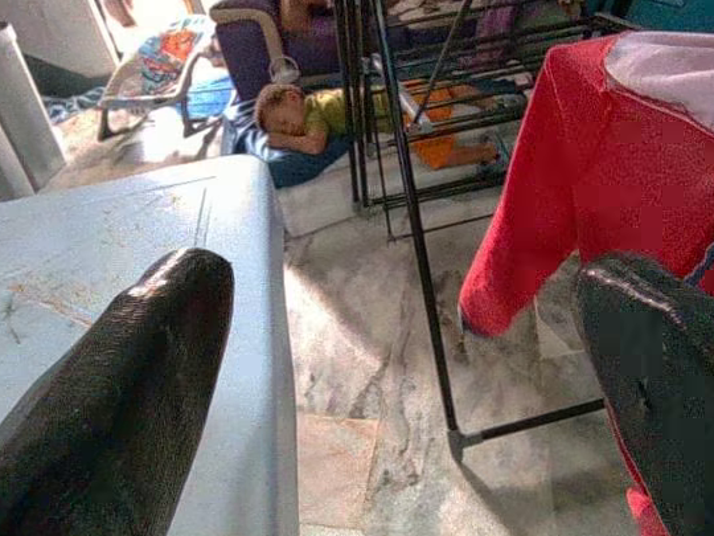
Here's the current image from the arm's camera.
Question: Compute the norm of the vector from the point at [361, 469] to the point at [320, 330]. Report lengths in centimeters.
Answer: The segment joining the point at [361, 469] and the point at [320, 330] has a length of 35.0 cm.

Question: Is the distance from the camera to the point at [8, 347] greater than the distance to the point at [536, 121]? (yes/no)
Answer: No

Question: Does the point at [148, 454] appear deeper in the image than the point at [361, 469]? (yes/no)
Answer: No

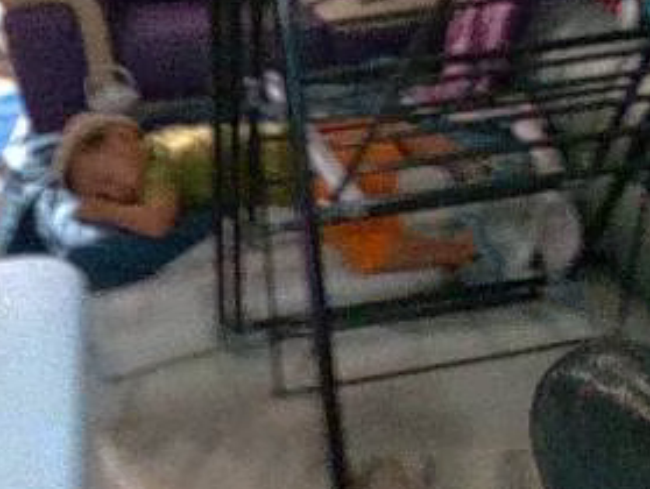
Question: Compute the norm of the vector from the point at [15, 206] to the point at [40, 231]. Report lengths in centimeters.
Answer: The segment joining the point at [15, 206] and the point at [40, 231] has a length of 11.2 cm.

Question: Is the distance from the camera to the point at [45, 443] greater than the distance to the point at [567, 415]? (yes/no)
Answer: Yes

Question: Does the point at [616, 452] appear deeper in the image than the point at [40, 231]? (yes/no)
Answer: No

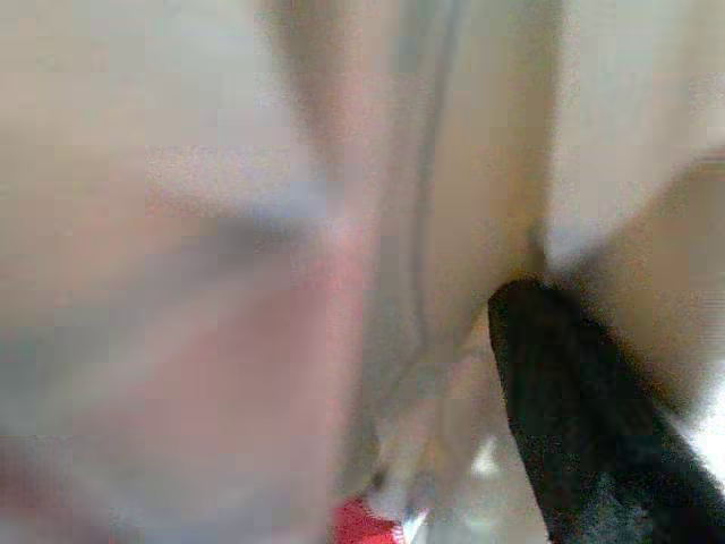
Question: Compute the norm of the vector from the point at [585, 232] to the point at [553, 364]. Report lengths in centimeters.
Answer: The segment joining the point at [585, 232] and the point at [553, 364] has a length of 2.4 cm.

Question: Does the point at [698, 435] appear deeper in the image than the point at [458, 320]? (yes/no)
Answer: No

